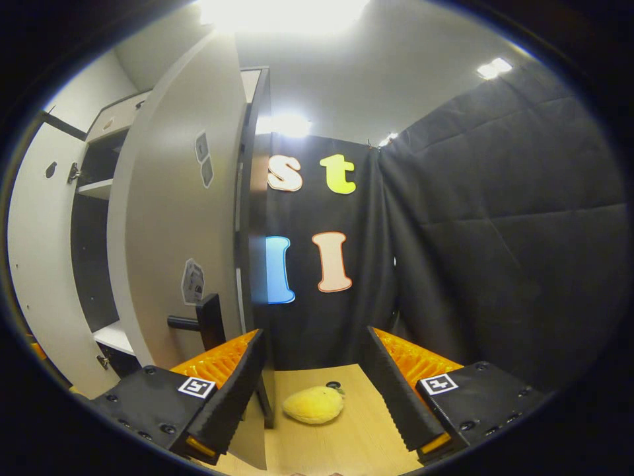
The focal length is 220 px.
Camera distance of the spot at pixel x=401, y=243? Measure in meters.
Depth: 0.956 m.
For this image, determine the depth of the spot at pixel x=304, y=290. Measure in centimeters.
Looks like 88.6 cm.
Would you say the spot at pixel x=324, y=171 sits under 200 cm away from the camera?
Yep
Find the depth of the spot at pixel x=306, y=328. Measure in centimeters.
About 85.3 cm.
